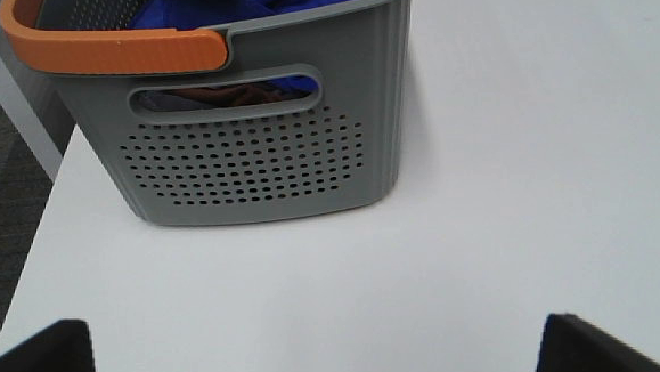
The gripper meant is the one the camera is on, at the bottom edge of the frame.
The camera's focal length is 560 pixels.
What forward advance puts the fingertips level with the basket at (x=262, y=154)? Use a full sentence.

In the pointing direction, the distance still to close between the jaws and the basket at (x=262, y=154) is 27.9 centimeters.

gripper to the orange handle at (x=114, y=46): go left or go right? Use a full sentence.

For alignment with the orange handle at (x=114, y=46), the direction of travel is left.

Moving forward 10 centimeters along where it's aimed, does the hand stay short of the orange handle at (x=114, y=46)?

yes

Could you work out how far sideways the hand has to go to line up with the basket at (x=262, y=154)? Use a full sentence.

With respect to the gripper tips, the lateral displacement of the basket at (x=262, y=154) is 3.3 centimeters left.

